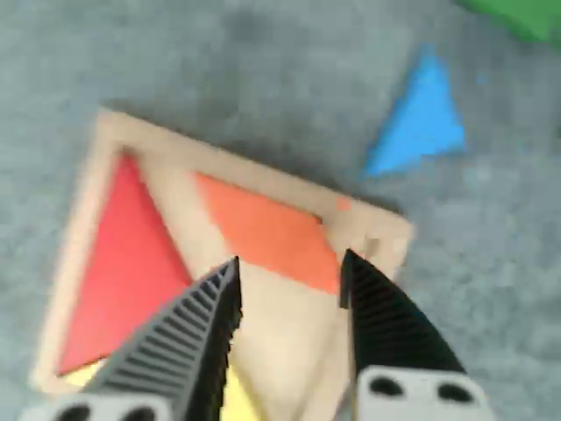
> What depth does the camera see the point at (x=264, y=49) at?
5.6 in
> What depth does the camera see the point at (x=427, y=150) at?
5.2 in
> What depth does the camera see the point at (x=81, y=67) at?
5.9 in
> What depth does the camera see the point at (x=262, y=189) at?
5.6 in
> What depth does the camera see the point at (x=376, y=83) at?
5.5 in
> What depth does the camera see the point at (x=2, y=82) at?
6.1 in
